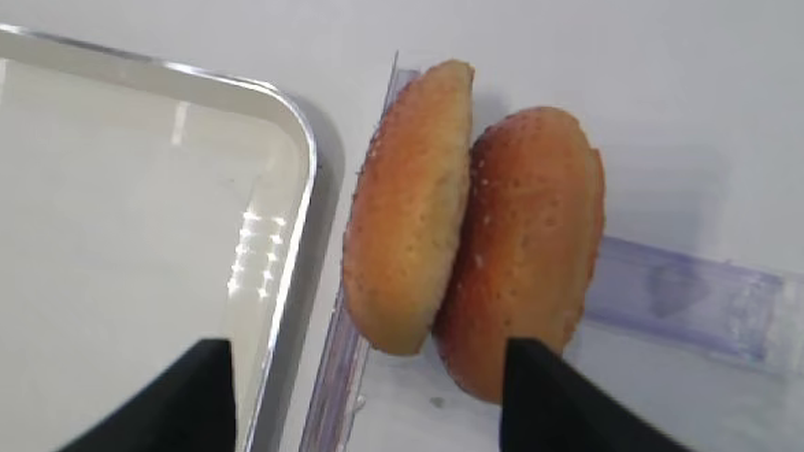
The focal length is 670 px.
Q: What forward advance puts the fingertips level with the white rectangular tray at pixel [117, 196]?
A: about 16.3 cm
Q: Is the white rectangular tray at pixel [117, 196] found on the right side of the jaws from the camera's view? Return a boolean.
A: false
